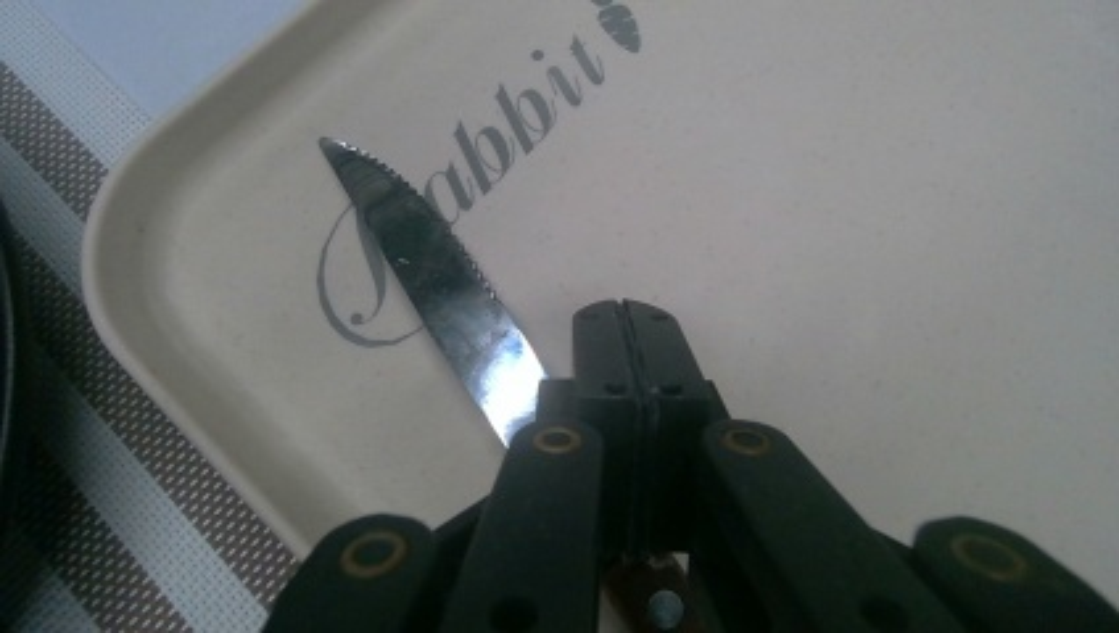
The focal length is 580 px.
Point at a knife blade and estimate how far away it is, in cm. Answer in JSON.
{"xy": [463, 315], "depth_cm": 11.8}
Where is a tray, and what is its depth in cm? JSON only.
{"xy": [814, 172], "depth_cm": 12.8}
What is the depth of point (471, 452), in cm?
11.1
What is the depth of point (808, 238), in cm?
12.3
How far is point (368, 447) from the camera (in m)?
0.11
